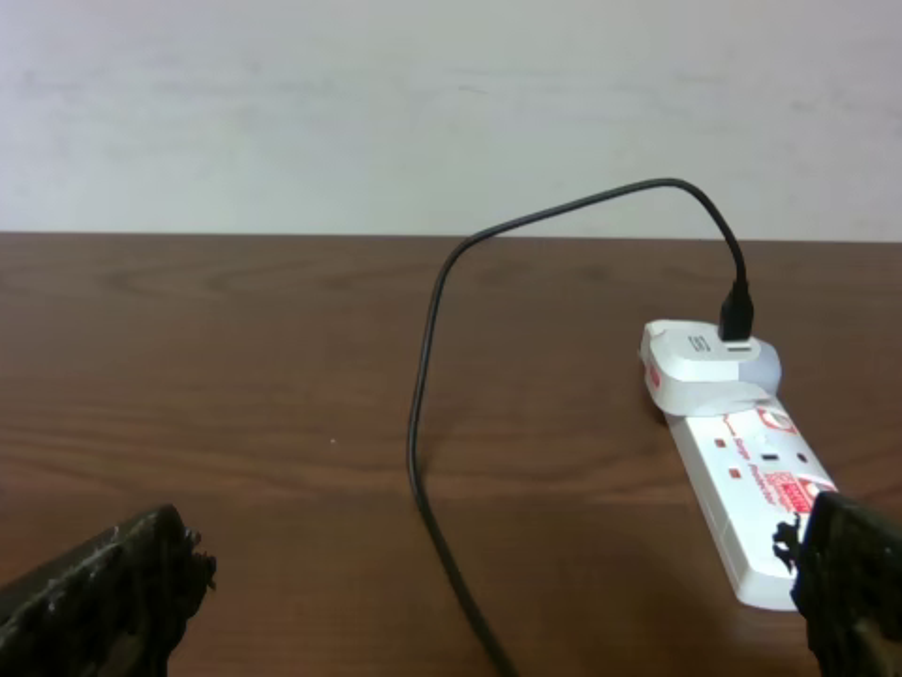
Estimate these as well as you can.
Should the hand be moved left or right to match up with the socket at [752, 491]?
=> right
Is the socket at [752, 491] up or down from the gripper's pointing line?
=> down
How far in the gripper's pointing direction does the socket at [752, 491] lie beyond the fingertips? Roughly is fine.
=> 16 cm
